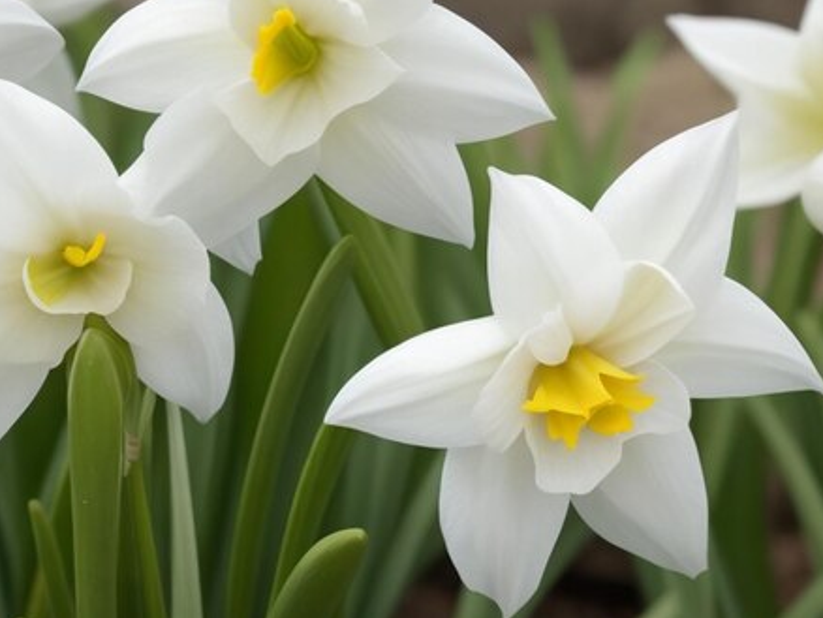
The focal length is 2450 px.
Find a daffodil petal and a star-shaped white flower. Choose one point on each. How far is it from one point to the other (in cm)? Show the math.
Daffodil petal: at (679, 205), depth ≈ 37.7 cm
Star-shaped white flower: at (587, 369), depth ≈ 37.2 cm
Offset in the image plane ≈ 2.9 cm
Depth offset = 37.7 - 37.2 = 0.5 cm
Straight-line distance = sqrt(offset in the image plane^2 + depth offset^2) = sqrt(2.9^2 + 0.5^2) = 2.9 cm
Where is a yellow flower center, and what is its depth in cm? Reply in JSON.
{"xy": [585, 397], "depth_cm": 36.9}
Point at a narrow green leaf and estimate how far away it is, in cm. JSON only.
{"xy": [378, 275], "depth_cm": 43.3}
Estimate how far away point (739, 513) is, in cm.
56.8
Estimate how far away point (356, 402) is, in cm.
37.1
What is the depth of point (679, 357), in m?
0.38
